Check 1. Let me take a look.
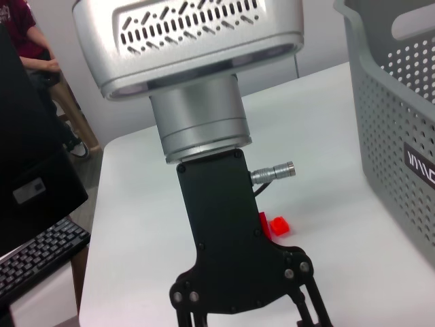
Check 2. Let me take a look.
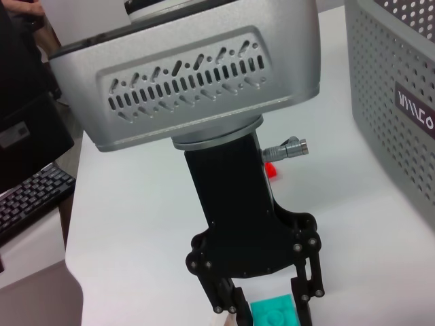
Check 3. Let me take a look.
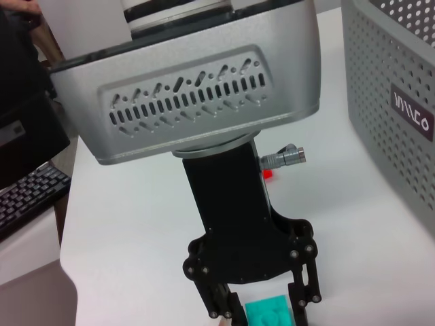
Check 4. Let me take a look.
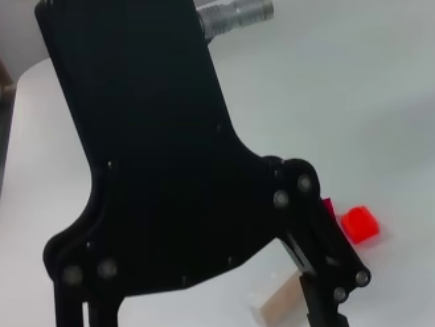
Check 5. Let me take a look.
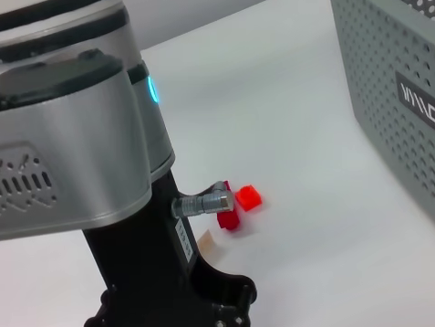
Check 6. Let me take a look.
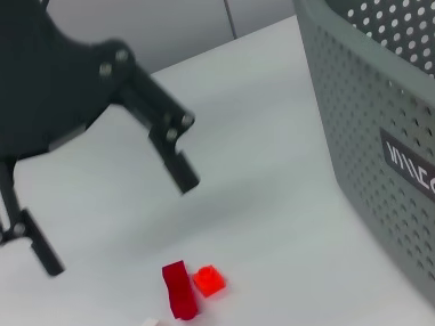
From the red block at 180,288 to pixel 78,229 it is 14.1 centimeters.
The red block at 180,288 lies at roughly 42.9 centimeters from the camera.
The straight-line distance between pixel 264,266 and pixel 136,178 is 17.0 centimeters.
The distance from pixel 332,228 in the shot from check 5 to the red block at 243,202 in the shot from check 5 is 7.2 centimeters.
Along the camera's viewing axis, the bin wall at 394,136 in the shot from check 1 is 32.7 centimeters out.
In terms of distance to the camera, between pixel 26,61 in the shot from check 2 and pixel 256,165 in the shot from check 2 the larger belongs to pixel 26,61 in the shot from check 2.
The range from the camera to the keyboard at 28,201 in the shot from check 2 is 82.8 centimeters.
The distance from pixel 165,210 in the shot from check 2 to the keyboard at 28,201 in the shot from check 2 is 51.4 centimeters.
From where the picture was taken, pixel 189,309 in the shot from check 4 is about 42.8 centimeters away.
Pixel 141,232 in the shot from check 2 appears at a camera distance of 41.6 centimeters.
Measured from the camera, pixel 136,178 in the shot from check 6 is 57.3 centimeters away.
